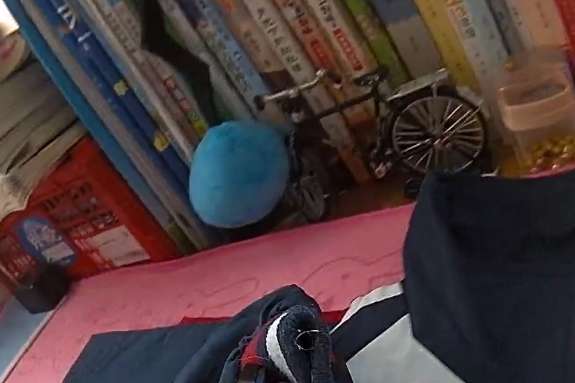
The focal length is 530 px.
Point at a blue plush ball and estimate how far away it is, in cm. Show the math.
Location: (241, 162)
Edge pixels: (239, 122), (239, 226)
Size in pixels = 226 - 122 = 104 px
True size ≈ 7.3 cm
Distance from the camera = focal length * true size / size in pixels = 530 * 7.3 / 104 = 37.2 cm
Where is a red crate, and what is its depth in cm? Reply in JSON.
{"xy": [86, 222], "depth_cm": 47.3}
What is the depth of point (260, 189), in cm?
35.4
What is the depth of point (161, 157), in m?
0.404
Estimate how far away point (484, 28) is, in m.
0.285
